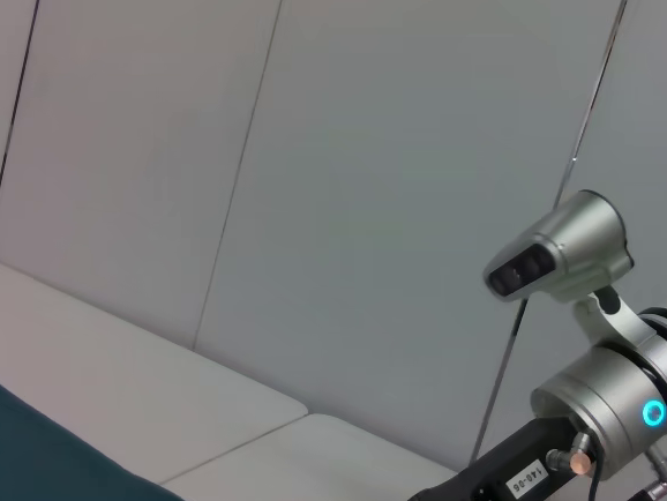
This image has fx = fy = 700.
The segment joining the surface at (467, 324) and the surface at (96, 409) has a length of 40.2 centimetres.
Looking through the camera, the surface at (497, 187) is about 77.3 centimetres away.
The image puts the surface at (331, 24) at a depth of 84.9 centimetres.
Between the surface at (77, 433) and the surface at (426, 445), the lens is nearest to the surface at (77, 433).
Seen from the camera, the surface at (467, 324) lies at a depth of 78.9 centimetres.
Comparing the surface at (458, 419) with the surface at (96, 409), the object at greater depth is the surface at (458, 419).
